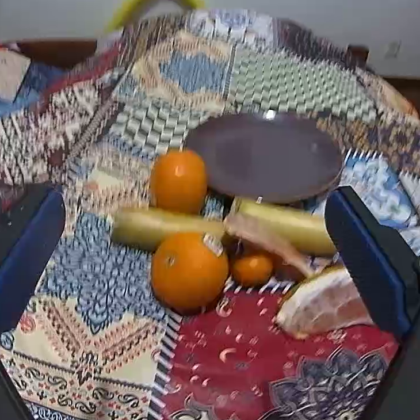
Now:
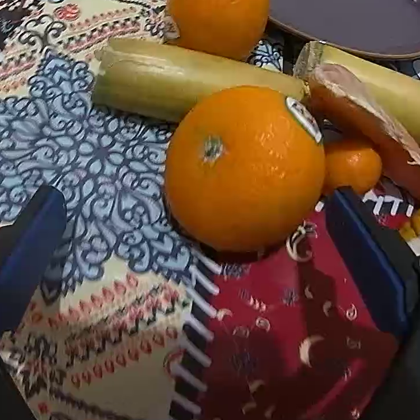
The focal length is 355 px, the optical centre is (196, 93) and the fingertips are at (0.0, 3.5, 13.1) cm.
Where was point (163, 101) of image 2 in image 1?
[148, 240]
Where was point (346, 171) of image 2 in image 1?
[247, 269]
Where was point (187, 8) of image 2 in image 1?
[160, 189]
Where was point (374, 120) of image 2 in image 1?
[257, 243]
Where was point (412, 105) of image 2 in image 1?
[296, 230]
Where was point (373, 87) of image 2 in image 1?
[269, 222]
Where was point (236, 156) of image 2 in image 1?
[181, 262]
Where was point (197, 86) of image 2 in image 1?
[165, 231]
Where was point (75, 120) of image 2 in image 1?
[102, 249]
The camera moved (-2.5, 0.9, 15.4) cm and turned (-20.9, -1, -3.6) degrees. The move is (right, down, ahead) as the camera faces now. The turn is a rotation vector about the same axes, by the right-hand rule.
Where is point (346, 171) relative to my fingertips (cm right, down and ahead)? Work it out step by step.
In image 1: (247, 269)
Lens distortion: large, but it mostly cancels out here
With the camera's turn undone = (247, 269) rotated by (20.9, 1, 3.6) degrees = (242, 130)
Disparity in x = 242 − 346 = -104 px
Pixels from centre = 242 − 196 = 46 px
Depth = (focal length × move right − pixels from centre × move ahead) / disparity = (355 × (-2.5) − 46 × 15.4) / (-104) = (-887.5 − 708.4) / (-104) = -1595.9 / (-104) = 15.3 cm
Right of the camera ≈ 7.0 cm
Down from the camera ≈ 3.6 cm
Offset = (right, down, depth) − fingertips = (7.0, 3.6, 15.3) − (0.0, 3.5, 13.1) = (7.0, 0.1, 2.2) cm
Between the fingers? no
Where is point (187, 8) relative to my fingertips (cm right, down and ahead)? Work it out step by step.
In image 1: (160, 189)
Lens distortion: too large to triangulate
Depth by eye ≈ 17.6 cm
Right of the camera = (x − centre x) × depth / focal length = (187 − 196) × 17.6 / 355 = -0.4 cm
Down from the camera = (y − centre y) × depth / focal length = (8 − 93) × 17.6 / 355 = -4.2 cm
Offset = (right, down, depth) − fingertips = (-0.4, -4.2, 17.6) − (0.0, 3.5, 13.1) = (-0.4, -7.7, 4.5) cm
Between the fingers? no
